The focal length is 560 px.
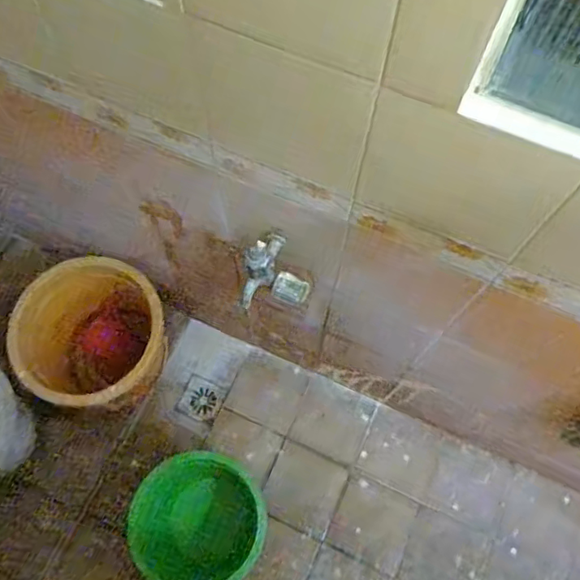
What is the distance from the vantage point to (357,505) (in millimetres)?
1445

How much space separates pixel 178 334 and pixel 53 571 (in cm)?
63.2

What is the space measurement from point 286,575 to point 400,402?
1.699 feet

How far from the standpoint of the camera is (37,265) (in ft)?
4.402

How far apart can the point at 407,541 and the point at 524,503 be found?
308 mm

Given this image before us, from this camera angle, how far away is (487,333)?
4.553ft

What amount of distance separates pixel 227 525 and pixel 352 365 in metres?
0.497

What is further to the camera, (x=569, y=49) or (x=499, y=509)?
(x=499, y=509)

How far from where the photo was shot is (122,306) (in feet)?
4.163

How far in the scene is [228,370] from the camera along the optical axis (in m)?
1.541

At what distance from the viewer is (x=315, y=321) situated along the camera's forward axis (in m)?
1.154

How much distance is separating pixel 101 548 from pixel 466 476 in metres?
0.932

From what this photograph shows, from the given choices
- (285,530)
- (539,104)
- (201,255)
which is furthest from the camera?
(285,530)

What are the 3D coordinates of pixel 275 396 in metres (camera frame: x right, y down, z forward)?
(-0.039, 0.293, 1.534)

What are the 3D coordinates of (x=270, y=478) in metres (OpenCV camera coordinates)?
(-0.052, 0.497, 1.473)

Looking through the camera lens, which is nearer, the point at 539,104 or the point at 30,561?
the point at 539,104

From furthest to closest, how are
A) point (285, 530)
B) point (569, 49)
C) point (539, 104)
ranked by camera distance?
point (285, 530), point (539, 104), point (569, 49)

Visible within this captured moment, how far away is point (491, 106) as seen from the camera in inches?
19.31

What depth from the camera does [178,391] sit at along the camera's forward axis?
1.512 metres

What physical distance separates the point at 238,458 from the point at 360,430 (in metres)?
0.333

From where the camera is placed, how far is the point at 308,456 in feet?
4.899

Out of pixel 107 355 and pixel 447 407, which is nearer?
pixel 107 355

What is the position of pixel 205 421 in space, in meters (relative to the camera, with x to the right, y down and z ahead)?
(-0.228, 0.355, 1.515)
